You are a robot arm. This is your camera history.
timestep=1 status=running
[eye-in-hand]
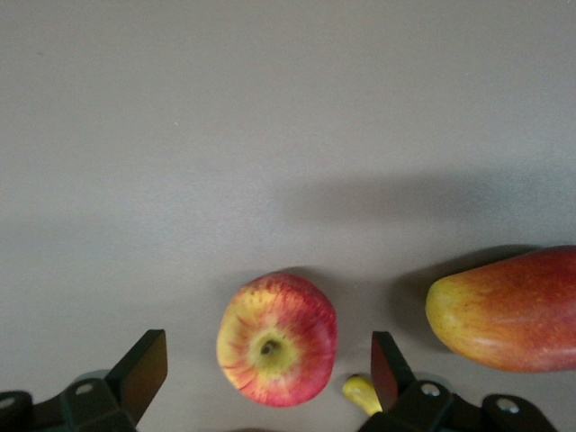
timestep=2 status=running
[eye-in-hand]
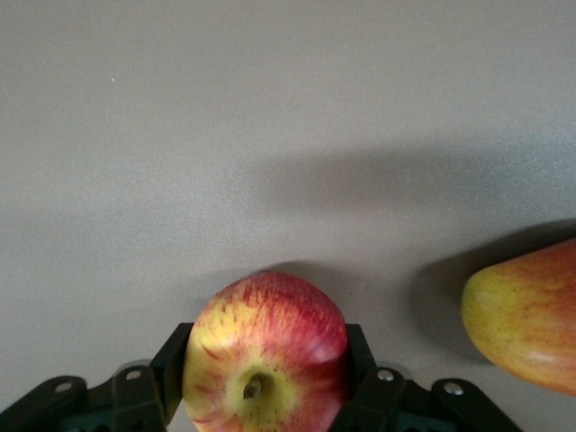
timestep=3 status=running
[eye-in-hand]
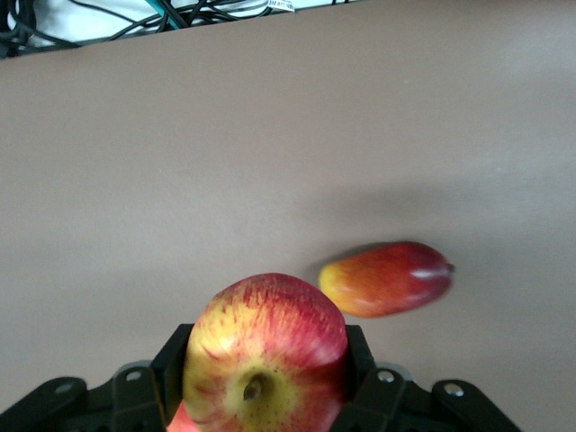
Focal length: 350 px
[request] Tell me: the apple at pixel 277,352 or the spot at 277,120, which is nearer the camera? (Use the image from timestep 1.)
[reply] apple at pixel 277,352
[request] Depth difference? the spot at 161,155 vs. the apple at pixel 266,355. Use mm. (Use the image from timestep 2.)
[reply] 60
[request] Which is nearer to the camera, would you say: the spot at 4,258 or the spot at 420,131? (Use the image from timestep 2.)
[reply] spot at 420,131
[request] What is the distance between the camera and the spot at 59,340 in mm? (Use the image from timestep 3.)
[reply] 388
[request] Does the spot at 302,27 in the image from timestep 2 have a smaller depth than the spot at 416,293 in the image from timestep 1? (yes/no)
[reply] Yes.
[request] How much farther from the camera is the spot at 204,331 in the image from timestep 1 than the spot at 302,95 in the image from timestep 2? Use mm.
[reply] 79
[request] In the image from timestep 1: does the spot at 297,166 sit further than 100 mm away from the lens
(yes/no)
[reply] Yes.
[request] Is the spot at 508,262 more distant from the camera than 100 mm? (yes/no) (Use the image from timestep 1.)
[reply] Yes.
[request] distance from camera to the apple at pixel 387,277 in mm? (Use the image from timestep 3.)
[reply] 307
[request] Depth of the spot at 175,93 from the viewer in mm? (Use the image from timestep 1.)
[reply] 250
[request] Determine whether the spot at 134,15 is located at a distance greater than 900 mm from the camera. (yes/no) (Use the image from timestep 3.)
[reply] No.
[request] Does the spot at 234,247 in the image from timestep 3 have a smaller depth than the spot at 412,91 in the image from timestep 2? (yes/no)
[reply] No.
